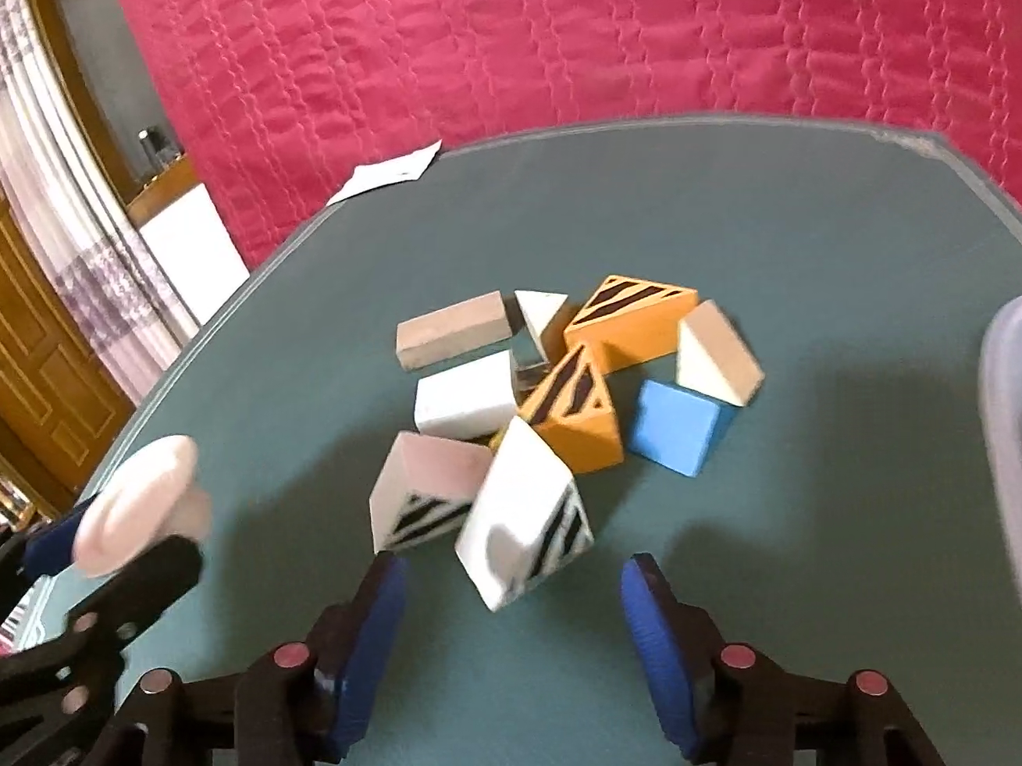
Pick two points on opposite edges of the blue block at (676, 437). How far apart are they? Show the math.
Actual span ~ 2.7 cm
Edges: (667, 467), (691, 393)
Span in the image = sqrt((691 - 667)**2 + (467 - 393)**2) = 78 px
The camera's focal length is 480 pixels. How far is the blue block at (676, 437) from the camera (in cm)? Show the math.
Distance = focal length * actual span / span in the image = 480 * 2.7 / 78 = 16.6 cm
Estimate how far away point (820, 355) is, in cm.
17.1
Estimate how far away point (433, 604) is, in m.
0.153
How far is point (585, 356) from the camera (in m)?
0.168
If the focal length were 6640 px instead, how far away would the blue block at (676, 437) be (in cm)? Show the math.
Distance = focal length * actual span / span in the image = 6640 * 2.7 / 78 = 229.8 cm
